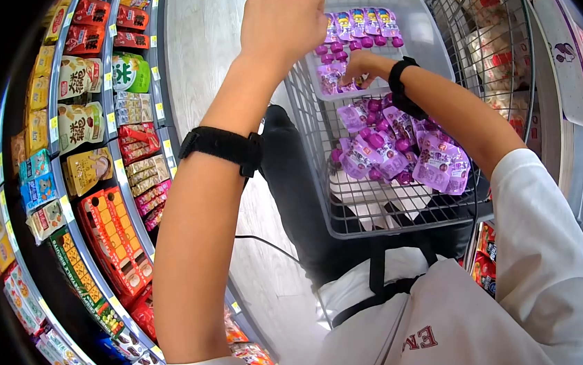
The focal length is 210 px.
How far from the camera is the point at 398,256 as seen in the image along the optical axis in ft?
1.31

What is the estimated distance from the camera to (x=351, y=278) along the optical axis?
1.339 ft

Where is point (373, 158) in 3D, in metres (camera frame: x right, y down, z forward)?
(0.174, -0.054, 0.431)

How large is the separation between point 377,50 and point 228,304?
4.996 ft

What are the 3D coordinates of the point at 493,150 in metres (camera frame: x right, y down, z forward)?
(0.206, -0.040, 0.145)

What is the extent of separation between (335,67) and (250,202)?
2.733 feet

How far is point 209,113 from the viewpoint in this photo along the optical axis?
0.16 metres

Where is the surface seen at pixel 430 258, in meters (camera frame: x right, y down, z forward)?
(0.308, 0.167, 0.382)

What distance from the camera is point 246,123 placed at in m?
0.16

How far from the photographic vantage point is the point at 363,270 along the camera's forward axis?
405 mm

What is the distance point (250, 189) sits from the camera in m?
1.09

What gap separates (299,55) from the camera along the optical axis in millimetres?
183

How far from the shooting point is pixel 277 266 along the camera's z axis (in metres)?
1.26

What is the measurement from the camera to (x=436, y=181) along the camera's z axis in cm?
33.8
